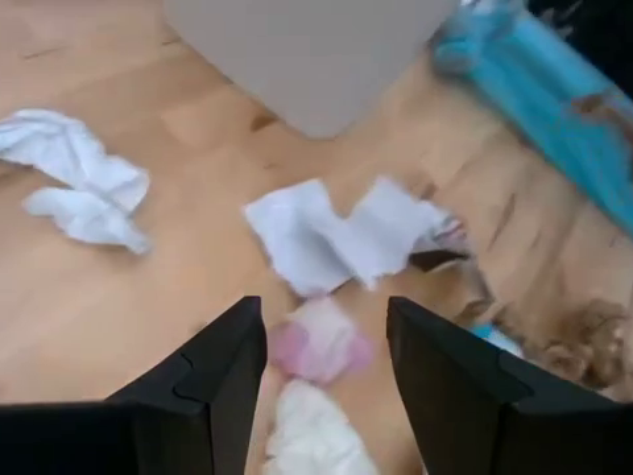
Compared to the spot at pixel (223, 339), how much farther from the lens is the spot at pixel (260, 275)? 201 millimetres
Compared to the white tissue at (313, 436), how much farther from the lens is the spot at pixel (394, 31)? 40 millimetres
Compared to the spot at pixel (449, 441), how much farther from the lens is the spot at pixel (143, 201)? 187 millimetres
